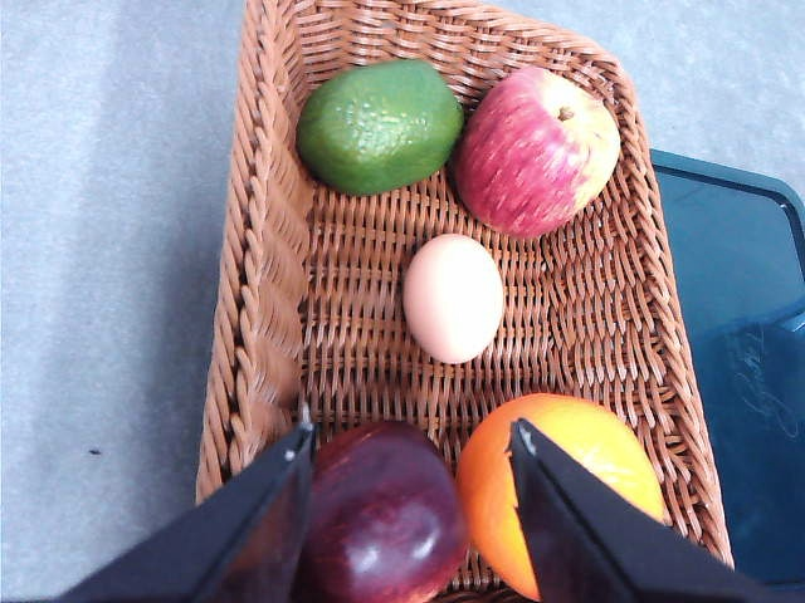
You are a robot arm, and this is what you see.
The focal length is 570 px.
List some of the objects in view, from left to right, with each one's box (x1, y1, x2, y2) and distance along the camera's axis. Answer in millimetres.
- brown wicker basket: [197, 0, 731, 563]; 252 mm
- red apple: [293, 422, 468, 603]; 174 mm
- green lime: [297, 60, 464, 195]; 240 mm
- egg: [402, 234, 504, 364]; 239 mm
- red apple: [454, 67, 620, 237]; 245 mm
- orange fruit: [457, 393, 664, 599]; 213 mm
- dark blue plastic tray: [653, 151, 805, 590]; 386 mm

